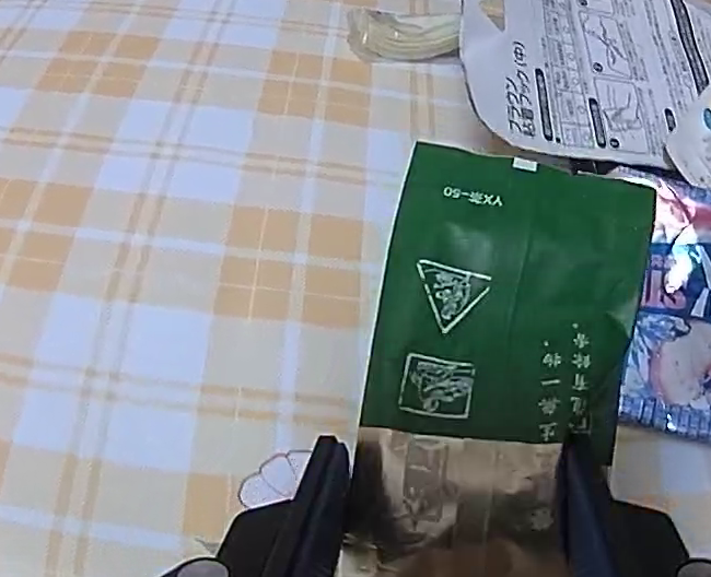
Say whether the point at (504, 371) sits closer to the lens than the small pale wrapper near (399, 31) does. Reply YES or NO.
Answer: YES
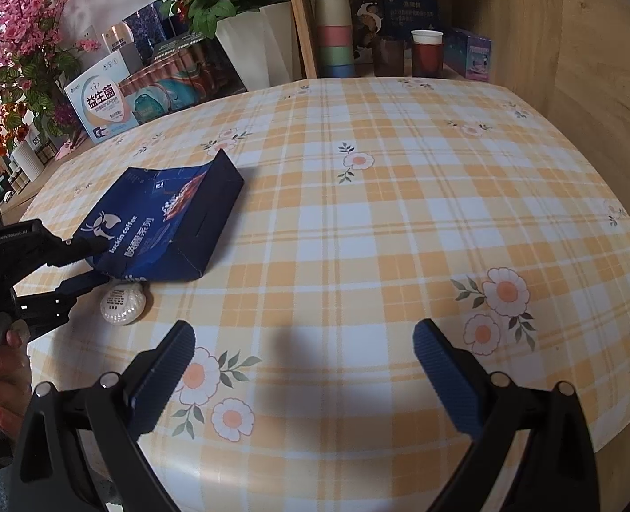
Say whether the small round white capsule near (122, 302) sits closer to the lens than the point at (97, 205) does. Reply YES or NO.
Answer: YES
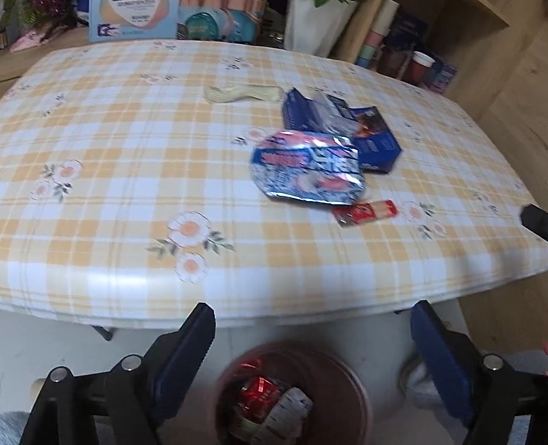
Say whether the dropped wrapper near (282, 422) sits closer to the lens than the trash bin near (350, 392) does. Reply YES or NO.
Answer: NO
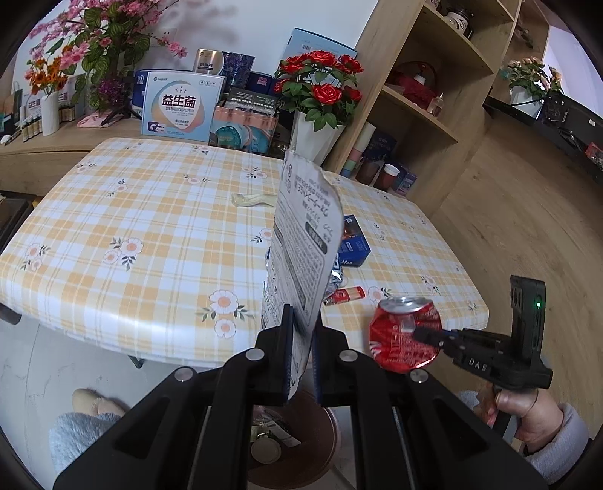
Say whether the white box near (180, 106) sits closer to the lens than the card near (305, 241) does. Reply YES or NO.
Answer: NO
